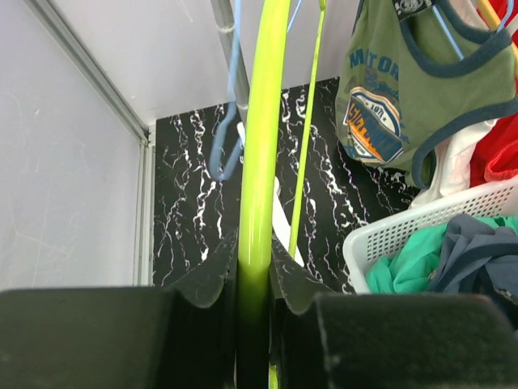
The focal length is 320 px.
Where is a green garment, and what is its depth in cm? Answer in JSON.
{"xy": [403, 273], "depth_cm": 48.0}
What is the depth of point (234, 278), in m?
0.096
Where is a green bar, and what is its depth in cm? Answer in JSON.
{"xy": [269, 64], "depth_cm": 11.1}
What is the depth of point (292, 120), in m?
0.758
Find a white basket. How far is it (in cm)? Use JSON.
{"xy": [382, 238], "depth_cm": 51.6}
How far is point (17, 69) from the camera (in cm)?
47.6
